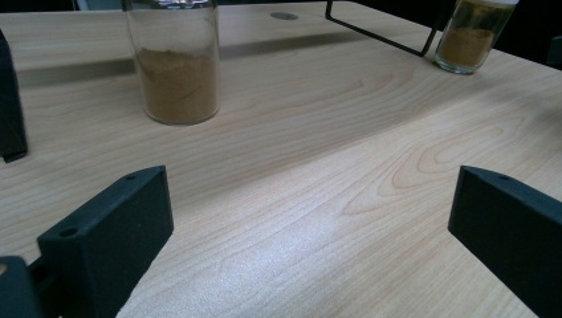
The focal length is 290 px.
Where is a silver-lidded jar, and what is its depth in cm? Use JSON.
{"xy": [179, 65], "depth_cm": 18.2}
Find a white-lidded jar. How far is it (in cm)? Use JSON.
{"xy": [475, 33], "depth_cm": 32.2}
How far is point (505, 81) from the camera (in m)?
0.357
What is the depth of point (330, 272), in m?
0.128
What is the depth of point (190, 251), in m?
0.128
